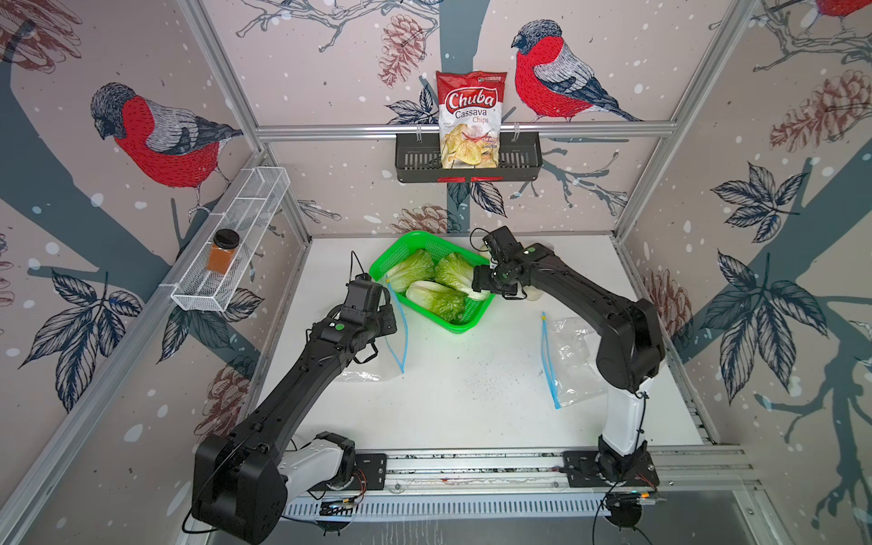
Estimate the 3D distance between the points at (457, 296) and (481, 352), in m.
0.17
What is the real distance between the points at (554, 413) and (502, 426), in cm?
13.9
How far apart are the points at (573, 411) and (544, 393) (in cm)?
8.0
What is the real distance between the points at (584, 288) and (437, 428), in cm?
50.6
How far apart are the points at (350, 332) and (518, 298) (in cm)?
38.2
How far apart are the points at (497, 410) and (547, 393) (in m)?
0.14
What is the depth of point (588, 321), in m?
0.56
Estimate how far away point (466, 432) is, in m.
0.81
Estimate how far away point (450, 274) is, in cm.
100.0
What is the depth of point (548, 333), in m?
0.94
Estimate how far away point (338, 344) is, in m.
0.55
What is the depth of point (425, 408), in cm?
84.2
